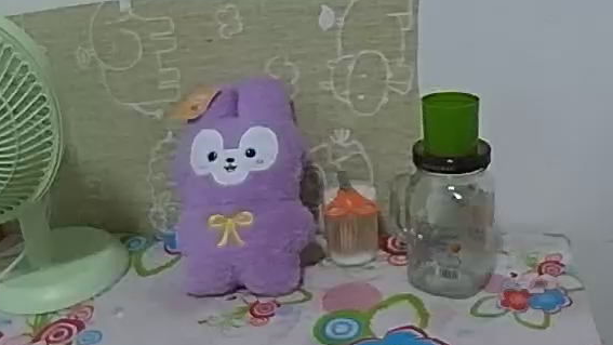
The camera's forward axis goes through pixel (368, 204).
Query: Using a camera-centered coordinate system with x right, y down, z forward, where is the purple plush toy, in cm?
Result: (-11.4, 0.3, 63.2)
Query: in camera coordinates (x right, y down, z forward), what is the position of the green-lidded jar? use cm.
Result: (7.1, -1.4, 59.7)
